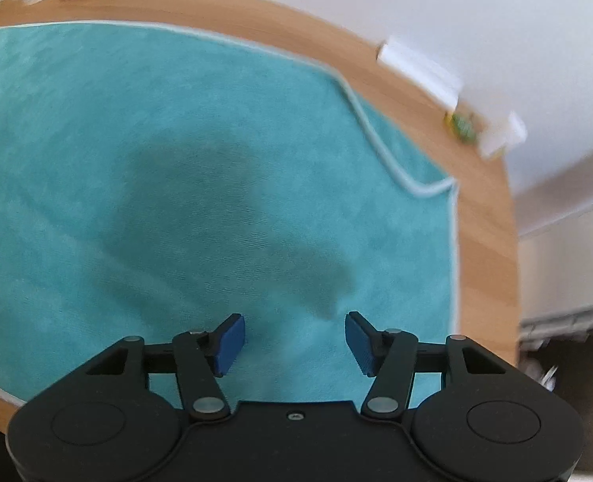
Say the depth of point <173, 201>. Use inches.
It's about 7.2 in away.
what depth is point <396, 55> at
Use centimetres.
I'd say 28.8 cm.
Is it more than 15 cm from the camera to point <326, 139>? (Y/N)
Y.
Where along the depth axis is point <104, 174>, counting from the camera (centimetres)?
Maybe 17.0 cm.
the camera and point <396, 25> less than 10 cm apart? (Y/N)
N.
